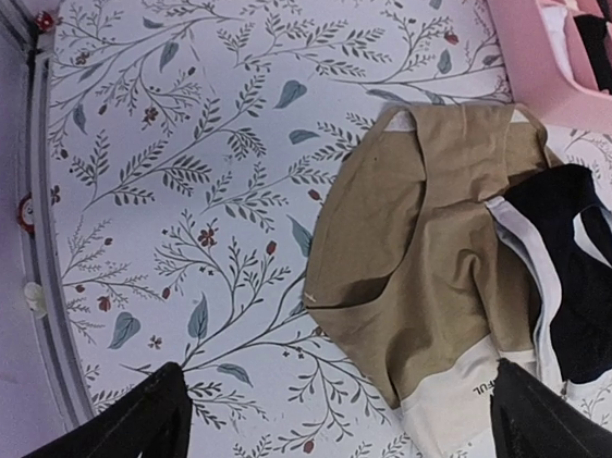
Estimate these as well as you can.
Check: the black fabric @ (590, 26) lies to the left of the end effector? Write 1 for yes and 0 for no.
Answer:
0
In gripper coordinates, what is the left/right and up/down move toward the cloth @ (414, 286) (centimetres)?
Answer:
Right: 5 centimetres and down: 8 centimetres
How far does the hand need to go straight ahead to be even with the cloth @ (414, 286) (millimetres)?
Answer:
145 millimetres
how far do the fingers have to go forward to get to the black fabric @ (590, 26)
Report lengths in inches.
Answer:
11 inches
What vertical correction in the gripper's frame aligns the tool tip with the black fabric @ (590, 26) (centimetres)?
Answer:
Up: 12 centimetres
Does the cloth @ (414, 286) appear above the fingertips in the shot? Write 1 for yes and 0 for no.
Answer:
1
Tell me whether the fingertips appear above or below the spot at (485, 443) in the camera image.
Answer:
Above
